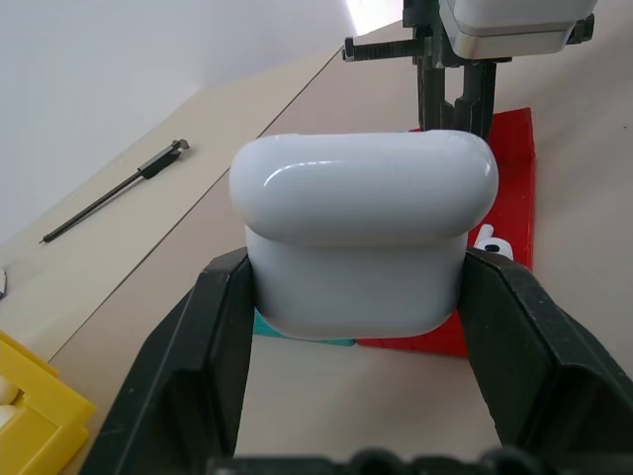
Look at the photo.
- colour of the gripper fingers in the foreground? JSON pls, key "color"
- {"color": "black"}
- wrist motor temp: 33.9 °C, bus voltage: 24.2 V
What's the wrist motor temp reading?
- The wrist motor temperature reads 33.9 °C.
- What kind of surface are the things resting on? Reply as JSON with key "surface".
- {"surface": "plain light beige tabletop"}
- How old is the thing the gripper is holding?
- Can't tell from a photo
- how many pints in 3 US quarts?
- 6 US pints
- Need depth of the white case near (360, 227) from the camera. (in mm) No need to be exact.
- 75 mm.
